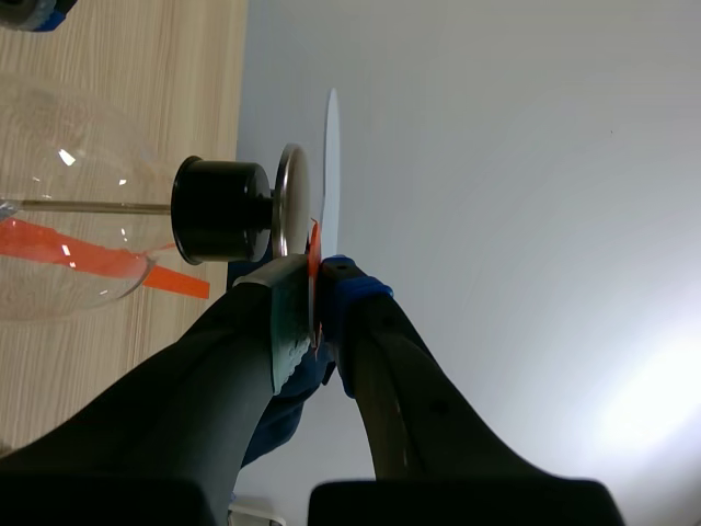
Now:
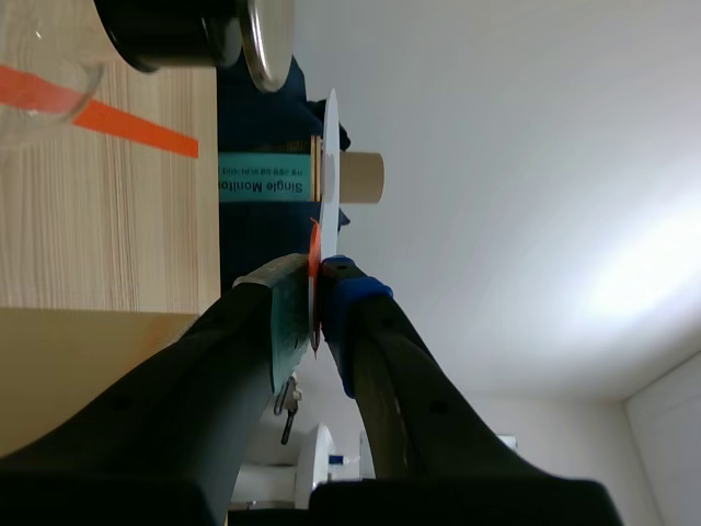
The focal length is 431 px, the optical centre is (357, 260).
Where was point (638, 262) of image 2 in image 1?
[638, 390]
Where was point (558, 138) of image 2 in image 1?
[540, 272]
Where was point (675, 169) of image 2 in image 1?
[655, 298]
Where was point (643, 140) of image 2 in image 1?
[620, 273]
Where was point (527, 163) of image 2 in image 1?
[515, 295]
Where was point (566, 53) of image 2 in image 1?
[538, 200]
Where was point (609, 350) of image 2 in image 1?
[627, 489]
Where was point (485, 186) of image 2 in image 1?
[477, 317]
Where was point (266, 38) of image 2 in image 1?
[289, 245]
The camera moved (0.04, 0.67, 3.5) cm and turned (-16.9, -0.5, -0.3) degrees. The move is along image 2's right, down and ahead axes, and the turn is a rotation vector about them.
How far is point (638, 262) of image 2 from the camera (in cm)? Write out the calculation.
Match in image 1: (638, 390)
Lens distortion: small
With the camera's turn undone = (638, 390) rotated by (16.9, 0.5, 0.3) degrees = (631, 261)
Shift in x = 631 - 638 = -7 px, too small to triangulate
Depth by eye ≈ 136.8 cm
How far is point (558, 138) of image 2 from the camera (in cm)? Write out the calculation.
Match in image 1: (540, 272)
Lens distortion: small
With the camera's turn undone = (540, 272) rotated by (16.9, 0.5, 0.3) degrees = (551, 143)
Shift in x = 551 - 558 = -7 px, too small to triangulate
Depth by eye ≈ 102.7 cm
